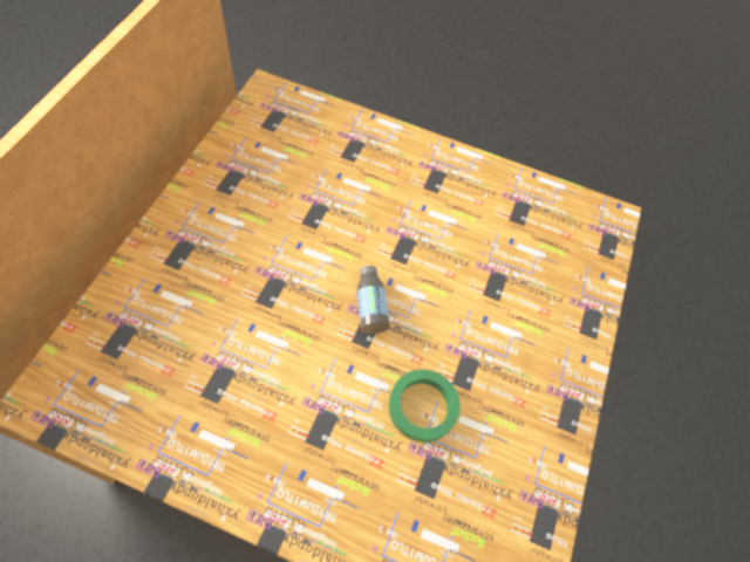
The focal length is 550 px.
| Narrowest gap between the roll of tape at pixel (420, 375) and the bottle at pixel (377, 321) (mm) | 80 |
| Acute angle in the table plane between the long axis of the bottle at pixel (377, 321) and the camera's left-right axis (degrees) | 84 |
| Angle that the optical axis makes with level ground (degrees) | 61 |
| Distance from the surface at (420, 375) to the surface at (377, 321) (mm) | 107 |
